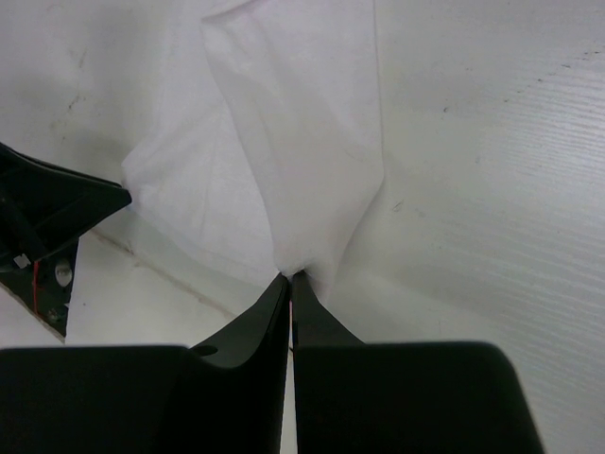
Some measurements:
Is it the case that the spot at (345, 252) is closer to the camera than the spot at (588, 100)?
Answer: Nope.
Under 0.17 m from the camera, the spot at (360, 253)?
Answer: Nope.
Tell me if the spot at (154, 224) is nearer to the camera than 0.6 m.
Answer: Yep.
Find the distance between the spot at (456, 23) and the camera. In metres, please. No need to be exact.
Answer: The depth is 0.20 m.
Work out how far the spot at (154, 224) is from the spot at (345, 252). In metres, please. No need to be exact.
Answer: 0.18 m
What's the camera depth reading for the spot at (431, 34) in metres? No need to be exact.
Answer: 0.21 m, roughly.
